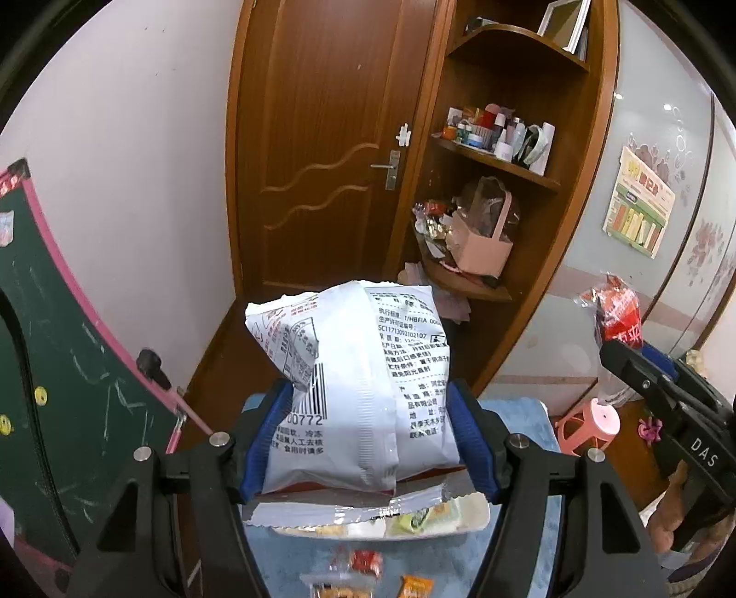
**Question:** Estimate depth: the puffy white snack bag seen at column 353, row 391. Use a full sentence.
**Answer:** The camera sees the puffy white snack bag seen at column 353, row 391 at a depth of 8.2 centimetres.

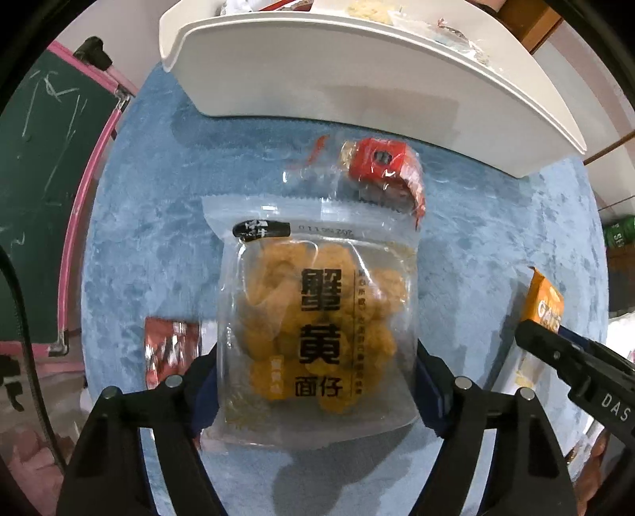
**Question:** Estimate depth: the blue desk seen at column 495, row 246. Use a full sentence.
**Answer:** The camera sees the blue desk seen at column 495, row 246 at a depth of 14.7 centimetres.

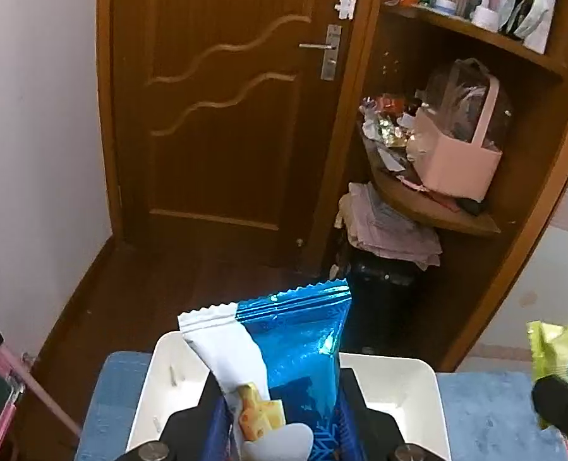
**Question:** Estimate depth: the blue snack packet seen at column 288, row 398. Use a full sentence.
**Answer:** The camera sees the blue snack packet seen at column 288, row 398 at a depth of 9.8 centimetres.

